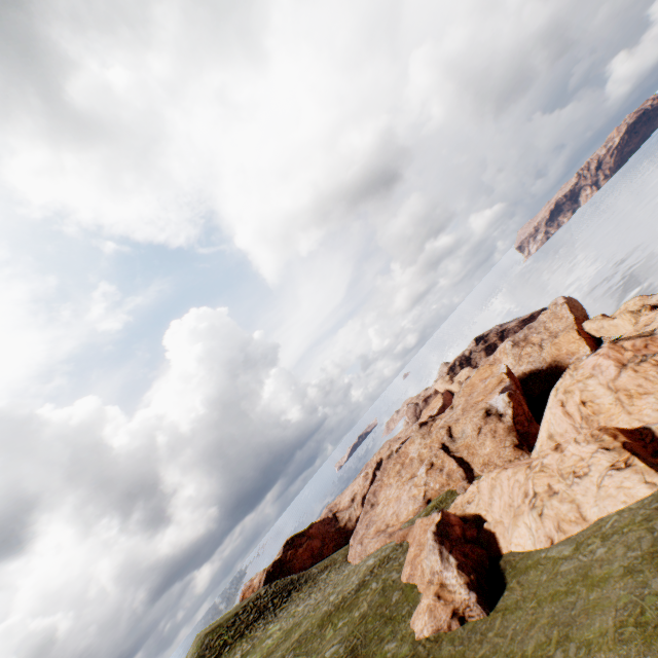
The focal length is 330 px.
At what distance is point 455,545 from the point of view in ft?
75.0

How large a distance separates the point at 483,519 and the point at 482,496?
1.96 meters

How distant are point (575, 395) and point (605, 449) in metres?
8.36

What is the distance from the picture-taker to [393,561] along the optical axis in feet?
102

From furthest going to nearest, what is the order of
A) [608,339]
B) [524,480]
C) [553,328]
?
[553,328], [608,339], [524,480]

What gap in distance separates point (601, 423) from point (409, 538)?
20.9 meters

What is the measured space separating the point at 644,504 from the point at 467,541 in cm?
1309

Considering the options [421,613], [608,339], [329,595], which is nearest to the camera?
[421,613]

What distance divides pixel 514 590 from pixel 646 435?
36.4ft

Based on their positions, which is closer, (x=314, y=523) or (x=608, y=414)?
(x=608, y=414)

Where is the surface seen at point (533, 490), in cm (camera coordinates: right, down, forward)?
(1320, 1047, 2128)

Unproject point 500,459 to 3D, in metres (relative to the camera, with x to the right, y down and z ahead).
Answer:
(19.11, 14.52, 36.72)

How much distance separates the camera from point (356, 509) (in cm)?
7350

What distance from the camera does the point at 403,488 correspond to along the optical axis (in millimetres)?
49281

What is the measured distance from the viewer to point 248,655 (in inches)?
1400

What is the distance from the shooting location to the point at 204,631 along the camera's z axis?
47719 mm

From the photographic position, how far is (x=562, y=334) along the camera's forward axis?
57906 mm

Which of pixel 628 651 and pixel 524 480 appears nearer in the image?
pixel 628 651

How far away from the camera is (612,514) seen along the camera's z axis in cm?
1612

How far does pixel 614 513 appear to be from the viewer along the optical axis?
16062mm

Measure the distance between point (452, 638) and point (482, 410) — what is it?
3059 centimetres

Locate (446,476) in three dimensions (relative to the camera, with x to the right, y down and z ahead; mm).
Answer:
(14715, 18442, 41125)

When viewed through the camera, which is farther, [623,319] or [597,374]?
[623,319]
